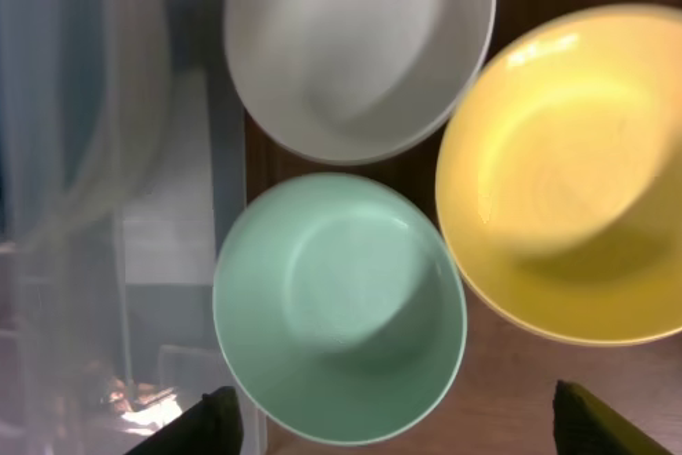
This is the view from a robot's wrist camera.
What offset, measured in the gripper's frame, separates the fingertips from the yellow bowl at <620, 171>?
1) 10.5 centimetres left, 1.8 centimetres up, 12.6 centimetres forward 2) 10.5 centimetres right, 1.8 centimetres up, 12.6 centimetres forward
2) 10.5 centimetres right, 1.8 centimetres up, 12.6 centimetres forward
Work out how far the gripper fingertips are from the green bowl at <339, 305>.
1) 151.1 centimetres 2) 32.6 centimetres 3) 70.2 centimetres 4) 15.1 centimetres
4) 15.1 centimetres
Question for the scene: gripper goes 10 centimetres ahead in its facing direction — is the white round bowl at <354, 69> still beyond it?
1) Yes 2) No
1) Yes
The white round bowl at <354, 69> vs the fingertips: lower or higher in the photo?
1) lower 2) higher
2) higher
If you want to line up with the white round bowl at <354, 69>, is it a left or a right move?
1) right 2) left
2) left
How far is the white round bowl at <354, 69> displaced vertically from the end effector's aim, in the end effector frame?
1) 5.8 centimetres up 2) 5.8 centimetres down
1) 5.8 centimetres up
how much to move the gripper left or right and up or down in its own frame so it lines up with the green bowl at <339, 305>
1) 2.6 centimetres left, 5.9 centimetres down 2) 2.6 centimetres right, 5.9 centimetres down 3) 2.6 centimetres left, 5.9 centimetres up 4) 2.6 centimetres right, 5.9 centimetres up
1) 2.6 centimetres left, 5.9 centimetres down
